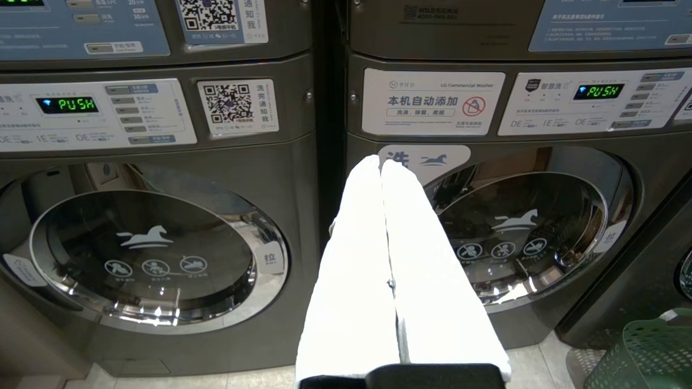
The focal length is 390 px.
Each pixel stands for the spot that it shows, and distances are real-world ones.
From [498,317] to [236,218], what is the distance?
29.97 inches

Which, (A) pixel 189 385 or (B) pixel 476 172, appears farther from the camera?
(A) pixel 189 385

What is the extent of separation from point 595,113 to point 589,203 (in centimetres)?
25.7

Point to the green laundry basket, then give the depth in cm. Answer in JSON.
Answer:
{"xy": [658, 359], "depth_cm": 114.0}

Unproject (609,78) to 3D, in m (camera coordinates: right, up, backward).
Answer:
(0.371, 0.163, -0.542)

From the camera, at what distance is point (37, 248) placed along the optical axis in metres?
0.728

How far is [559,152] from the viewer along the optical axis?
647 millimetres

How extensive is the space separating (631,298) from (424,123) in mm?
894

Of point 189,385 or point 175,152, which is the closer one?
point 175,152

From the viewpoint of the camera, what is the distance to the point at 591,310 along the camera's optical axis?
1.116 meters

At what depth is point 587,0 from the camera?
1.510 ft

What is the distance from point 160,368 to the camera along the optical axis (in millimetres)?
1122

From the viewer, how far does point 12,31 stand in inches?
16.97

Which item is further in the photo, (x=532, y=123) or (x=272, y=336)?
(x=272, y=336)

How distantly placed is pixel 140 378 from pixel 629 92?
140.0 centimetres

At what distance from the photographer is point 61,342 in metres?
1.019

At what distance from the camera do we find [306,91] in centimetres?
56.2

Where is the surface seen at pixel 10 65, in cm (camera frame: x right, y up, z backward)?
(-39.9, 15.4, -45.9)
